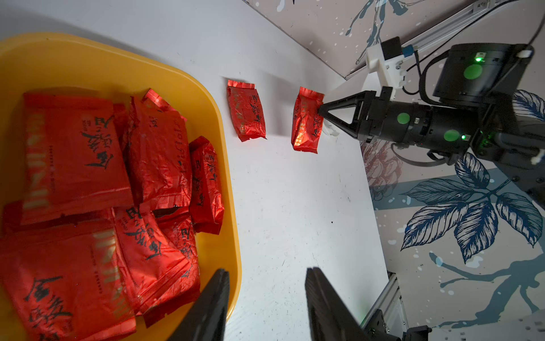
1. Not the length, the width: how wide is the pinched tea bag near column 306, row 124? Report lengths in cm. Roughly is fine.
6
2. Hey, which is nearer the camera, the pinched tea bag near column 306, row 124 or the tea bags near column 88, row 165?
tea bags
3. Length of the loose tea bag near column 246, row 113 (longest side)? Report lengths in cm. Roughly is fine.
9
